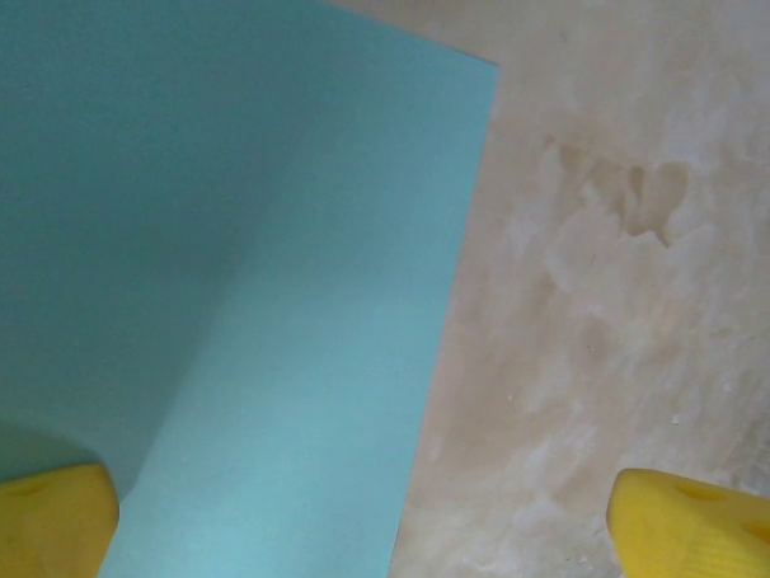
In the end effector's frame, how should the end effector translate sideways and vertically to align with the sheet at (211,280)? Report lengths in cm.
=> 2.7 centimetres to the left, 3.6 centimetres up
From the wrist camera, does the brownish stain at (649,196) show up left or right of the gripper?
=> Right
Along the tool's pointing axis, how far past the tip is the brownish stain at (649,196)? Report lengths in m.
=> 0.095 metres
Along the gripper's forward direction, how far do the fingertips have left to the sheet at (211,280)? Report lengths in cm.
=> 1.6 centimetres
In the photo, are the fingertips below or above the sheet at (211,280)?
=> Below
